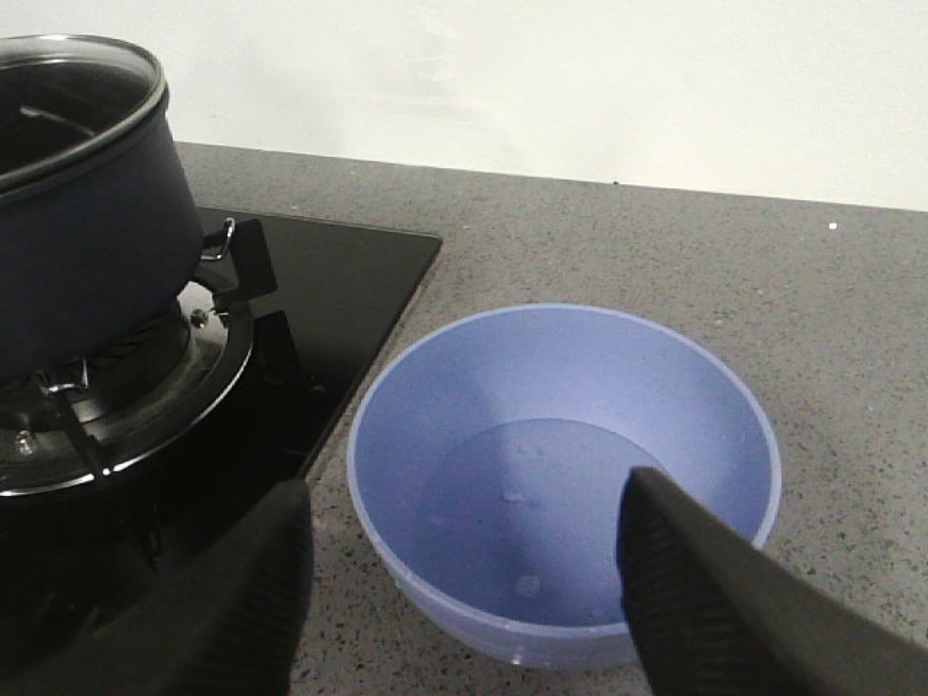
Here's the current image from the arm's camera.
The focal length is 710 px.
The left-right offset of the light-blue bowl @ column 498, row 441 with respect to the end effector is 15 millimeters to the right.
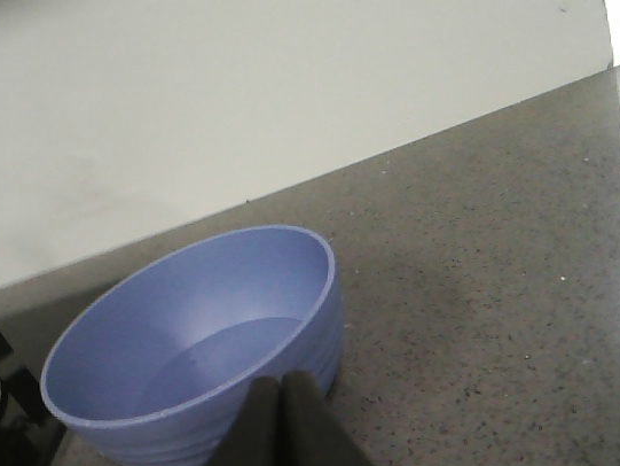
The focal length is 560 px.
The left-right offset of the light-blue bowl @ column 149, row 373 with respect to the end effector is 74 millimeters to the left.
